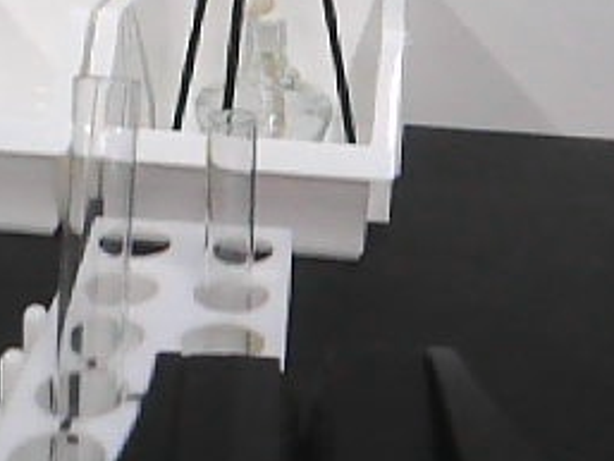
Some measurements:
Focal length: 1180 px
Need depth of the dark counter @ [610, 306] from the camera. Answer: around 22.5 in
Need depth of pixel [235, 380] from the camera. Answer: around 4.2 in
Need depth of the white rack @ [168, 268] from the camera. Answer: around 14.7 in
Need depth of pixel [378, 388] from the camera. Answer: around 4.3 in
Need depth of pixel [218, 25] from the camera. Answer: around 25.9 in
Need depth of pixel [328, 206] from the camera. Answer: around 22.8 in
